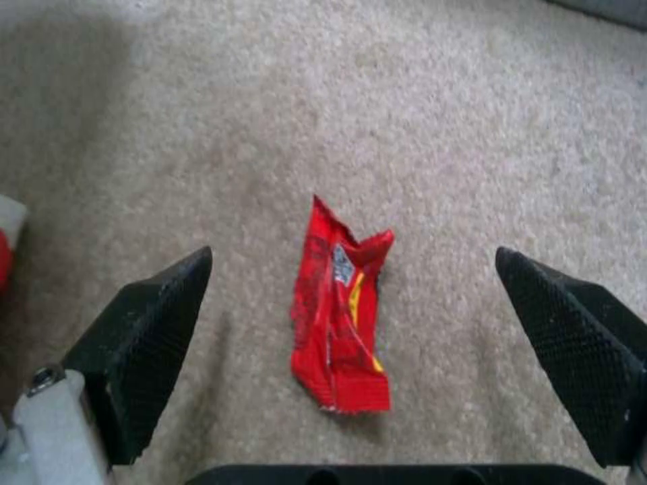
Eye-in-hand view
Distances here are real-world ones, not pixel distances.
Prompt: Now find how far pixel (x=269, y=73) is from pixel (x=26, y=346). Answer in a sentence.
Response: The vector from pixel (x=26, y=346) to pixel (x=269, y=73) has a length of 173 millimeters.

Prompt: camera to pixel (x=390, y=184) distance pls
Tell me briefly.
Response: The depth of pixel (x=390, y=184) is 189 millimeters.

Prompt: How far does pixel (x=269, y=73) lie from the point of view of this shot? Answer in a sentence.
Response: Relative to the camera, pixel (x=269, y=73) sits at a depth of 226 millimeters.

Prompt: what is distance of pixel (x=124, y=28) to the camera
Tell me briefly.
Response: Pixel (x=124, y=28) is at a depth of 237 millimeters.

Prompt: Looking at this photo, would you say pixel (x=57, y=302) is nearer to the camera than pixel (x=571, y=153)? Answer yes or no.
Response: yes

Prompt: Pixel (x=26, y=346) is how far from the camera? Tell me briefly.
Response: The camera sees pixel (x=26, y=346) at a depth of 137 millimeters.

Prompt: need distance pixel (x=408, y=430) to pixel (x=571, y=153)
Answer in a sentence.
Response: Pixel (x=571, y=153) lies at a distance from pixel (x=408, y=430) of about 178 millimeters.

